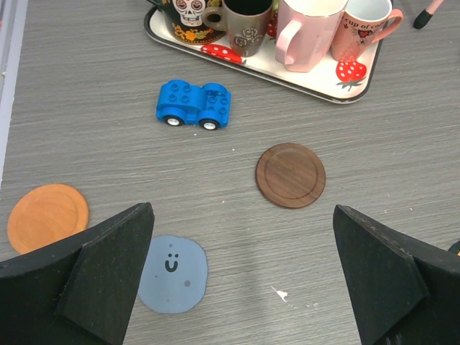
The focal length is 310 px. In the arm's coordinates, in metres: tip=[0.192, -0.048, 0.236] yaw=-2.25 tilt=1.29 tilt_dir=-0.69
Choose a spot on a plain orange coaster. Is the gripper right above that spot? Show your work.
Plain orange coaster: pixel (48, 216)
Where the gripper would land: (235, 269)
Gap right in the picture ≈ -0.222 m
Gap up in the picture ≈ 0.056 m
Picture right, in the arm's axes = (cos(yaw), sin(yaw)) = (cos(-2.25), sin(-2.25)) = (-0.628, -0.778)
Picture up, in the arm's axes = (-sin(yaw), cos(yaw)) = (0.778, -0.628)
Move = gap right * picture right + gap up * picture up = -0.222 * (-0.628, -0.778) + 0.056 * (0.778, -0.628) = (0.183, 0.138) m
New position = tip + move = (0.192, -0.048) + (0.183, 0.138) = (0.375, 0.090) m
Length of the move = sqrt(0.183^2 + 0.138^2) = 0.229 m
Lined up (within 0.02 m)? 0.229 >= 0.02, so no
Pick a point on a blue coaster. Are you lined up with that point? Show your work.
Blue coaster: pixel (174, 273)
Where the gripper would land: (235, 269)
Gap right in the picture ≈ -0.069 m
Gap up in the picture ≈ -0.005 m
Picture right, in the arm's axes = (cos(yaw), sin(yaw)) = (cos(-2.25), sin(-2.25)) = (-0.628, -0.778)
Picture up, in the arm's axes = (-sin(yaw), cos(yaw)) = (0.778, -0.628)
Move = gap right * picture right + gap up * picture up = -0.069 * (-0.628, -0.778) + (-0.005) * (0.778, -0.628) = (0.039, 0.057) m
New position = tip + move = (0.192, -0.048) + (0.039, 0.057) = (0.231, 0.009) m
Length of the move = sqrt(0.039^2 + 0.057^2) = 0.069 m
Lined up (within 0.02 m)? 0.069 >= 0.02, so no
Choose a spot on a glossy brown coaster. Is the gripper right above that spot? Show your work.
Glossy brown coaster: pixel (289, 165)
Where the gripper would land: (235, 269)
Gap right in the picture ≈ 0.067 m
Gap up in the picture ≈ 0.127 m
Picture right, in the arm's axes = (cos(yaw), sin(yaw)) = (cos(-2.25), sin(-2.25)) = (-0.628, -0.778)
Picture up, in the arm's axes = (-sin(yaw), cos(yaw)) = (0.778, -0.628)
Move = gap right * picture right + gap up * picture up = 0.067 * (-0.628, -0.778) + 0.127 * (0.778, -0.628) = (0.057, -0.132) m
New position = tip + move = (0.192, -0.048) + (0.057, -0.132) = (0.249, -0.180) m
Length of the move = sqrt(0.057^2 + (-0.132)^2) = 0.144 m
Lined up (within 0.02 m)? 0.144 >= 0.02, so no
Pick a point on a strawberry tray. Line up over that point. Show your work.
Strawberry tray: pixel (336, 81)
Where the gripper would land: (235, 269)
Gap right in the picture ≈ 0.145 m
Gap up in the picture ≈ 0.266 m
Picture right, in the arm's axes = (cos(yaw), sin(yaw)) = (cos(-2.25), sin(-2.25)) = (-0.628, -0.778)
Picture up, in the arm's axes = (-sin(yaw), cos(yaw)) = (0.778, -0.628)
Move = gap right * picture right + gap up * picture up = 0.145 * (-0.628, -0.778) + 0.266 * (0.778, -0.628) = (0.116, -0.280) m
New position = tip + move = (0.192, -0.048) + (0.116, -0.280) = (0.308, -0.328) m
Length of the move = sqrt(0.116^2 + (-0.280)^2) = 0.303 m
Lined up already (within 0.02 m)? 0.303 >= 0.02, so no
